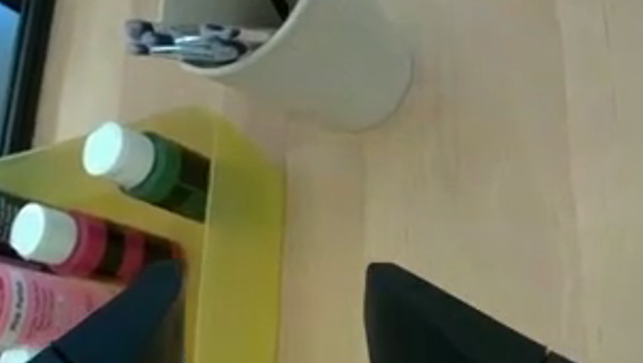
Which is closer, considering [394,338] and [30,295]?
[394,338]

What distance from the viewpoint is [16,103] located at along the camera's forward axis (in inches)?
20.09

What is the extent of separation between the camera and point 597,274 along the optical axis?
0.285 m

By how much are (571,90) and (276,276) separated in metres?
0.160

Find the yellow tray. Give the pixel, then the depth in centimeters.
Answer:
[236, 317], 31.3 centimeters

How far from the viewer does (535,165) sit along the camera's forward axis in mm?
309

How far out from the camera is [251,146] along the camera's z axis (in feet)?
1.136

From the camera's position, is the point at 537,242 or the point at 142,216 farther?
the point at 142,216

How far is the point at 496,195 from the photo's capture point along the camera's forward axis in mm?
313

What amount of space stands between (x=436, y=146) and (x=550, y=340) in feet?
0.324

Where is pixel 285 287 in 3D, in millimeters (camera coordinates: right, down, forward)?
(-20, 54, 355)

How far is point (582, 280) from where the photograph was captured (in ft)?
0.940

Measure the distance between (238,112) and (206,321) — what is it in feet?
0.504

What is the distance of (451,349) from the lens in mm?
79

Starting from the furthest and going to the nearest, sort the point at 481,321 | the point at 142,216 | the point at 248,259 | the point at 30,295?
1. the point at 142,216
2. the point at 30,295
3. the point at 248,259
4. the point at 481,321

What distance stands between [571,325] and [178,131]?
7.54 inches

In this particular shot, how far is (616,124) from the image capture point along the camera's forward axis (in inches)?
11.68

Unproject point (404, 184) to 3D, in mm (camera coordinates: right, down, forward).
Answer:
(37, 1, 338)
